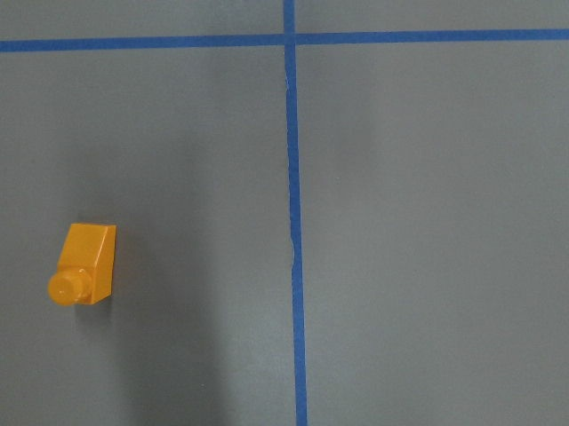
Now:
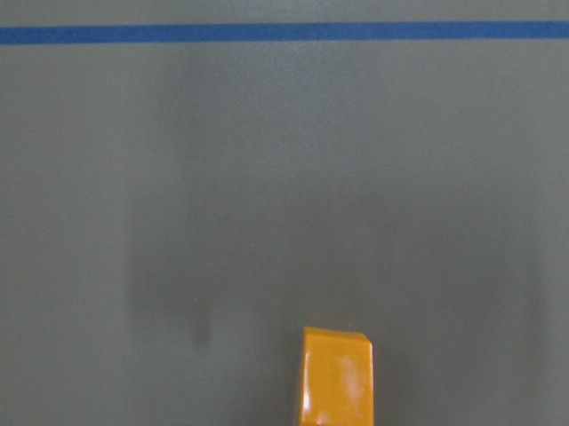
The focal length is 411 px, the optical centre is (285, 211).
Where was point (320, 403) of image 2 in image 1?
[71, 256]
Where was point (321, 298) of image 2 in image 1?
[90, 206]
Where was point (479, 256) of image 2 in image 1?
[183, 180]
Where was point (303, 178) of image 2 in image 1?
[78, 136]
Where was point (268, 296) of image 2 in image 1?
[59, 206]
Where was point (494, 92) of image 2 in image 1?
[193, 81]
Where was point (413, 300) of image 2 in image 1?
[144, 206]
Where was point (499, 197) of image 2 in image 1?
[195, 145]
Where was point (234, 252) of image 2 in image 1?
[37, 181]
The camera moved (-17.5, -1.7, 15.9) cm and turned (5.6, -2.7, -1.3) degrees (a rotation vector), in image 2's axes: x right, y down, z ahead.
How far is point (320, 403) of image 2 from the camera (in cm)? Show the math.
Match in image 1: (71, 256)
Lens distortion: small
With the camera's turn undone = (71, 256) rotated by (-5.6, 2.7, 1.3) degrees = (91, 291)
Shift in x = 91 − 320 = -229 px
Pixels from centre = 91 − 285 = -194 px
Depth = (focal length × move right − pixels from centre × move ahead) / shift = (411 × (-17.5) − (-194) × 15.9) / (-229) = (-7192.5 − (-3084.6)) / (-229) = -4107.9 / (-229) = 17.9 cm
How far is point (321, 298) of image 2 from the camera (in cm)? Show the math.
Match in image 1: (90, 206)
Lens distortion: small
With the camera's turn undone = (90, 206) rotated by (-5.6, 2.7, 1.3) degrees = (112, 242)
Shift in x = 112 − 321 = -209 px
Pixels from centre = 112 − 285 = -173 px
Depth = (focal length × move right − pixels from centre × move ahead) / shift = (411 × (-17.5) − (-173) × 15.9) / (-209) = (-7192.5 − (-2750.7)) / (-209) = -4441.8 / (-209) = 21.3 cm
